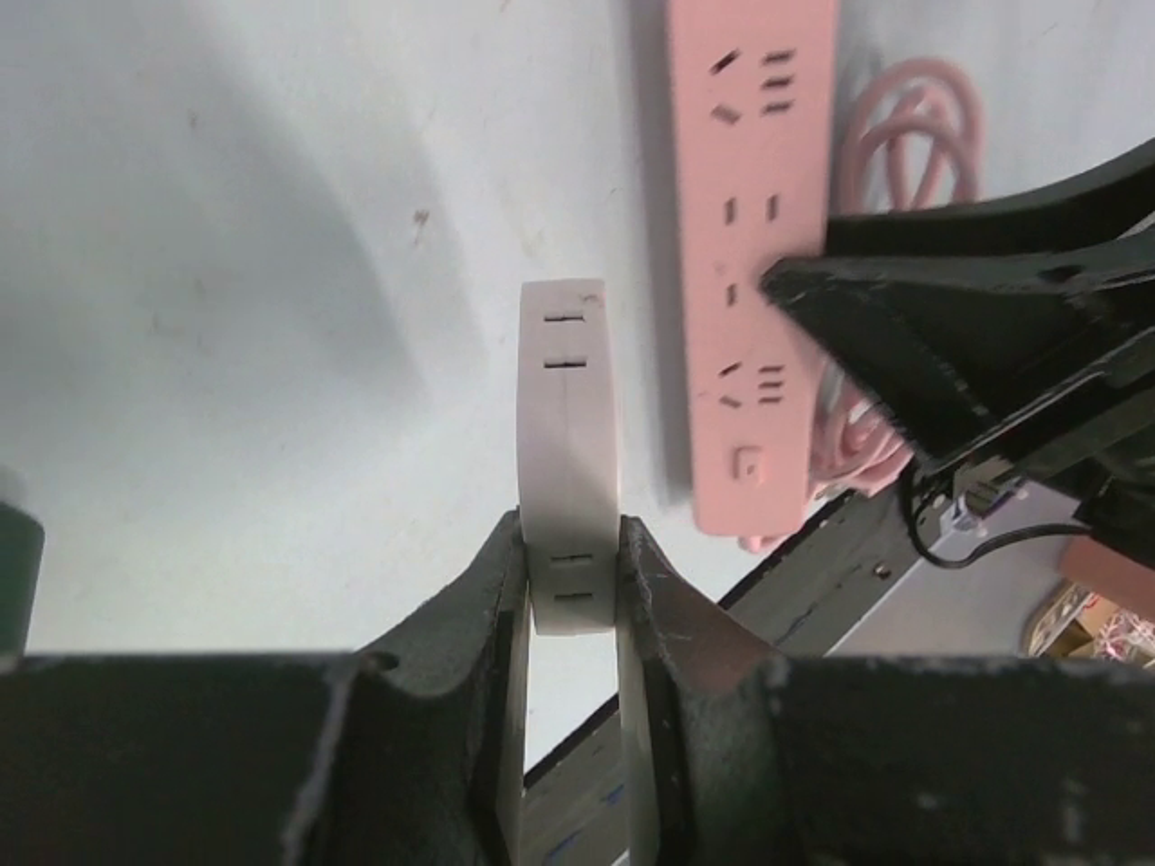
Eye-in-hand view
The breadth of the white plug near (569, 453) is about 1.5 centimetres.
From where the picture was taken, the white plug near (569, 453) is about 10.9 centimetres away.
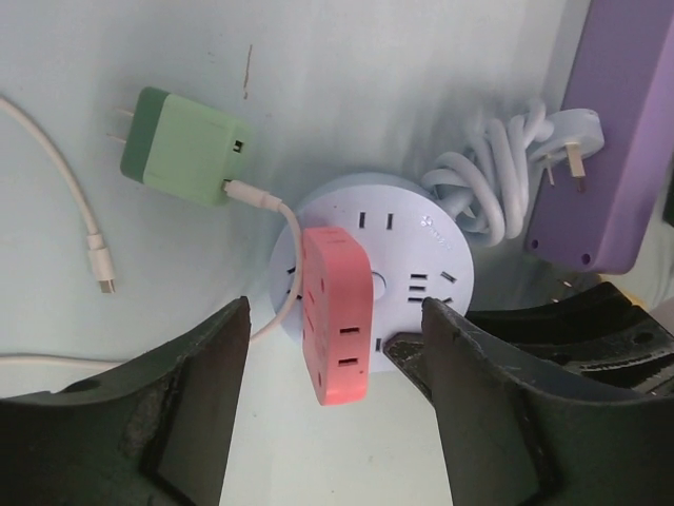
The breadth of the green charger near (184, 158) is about 4.7 centimetres.
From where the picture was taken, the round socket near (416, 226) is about 18.4 centimetres away.
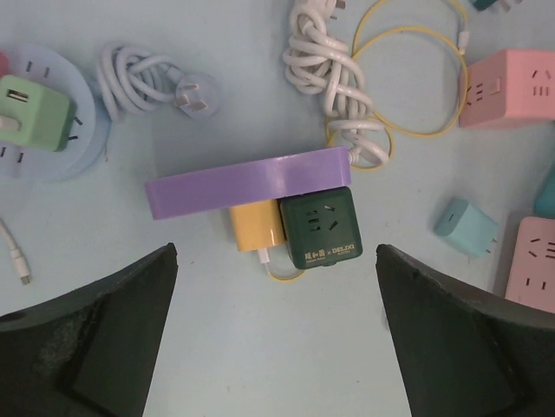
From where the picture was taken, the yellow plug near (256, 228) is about 27.8 centimetres away.
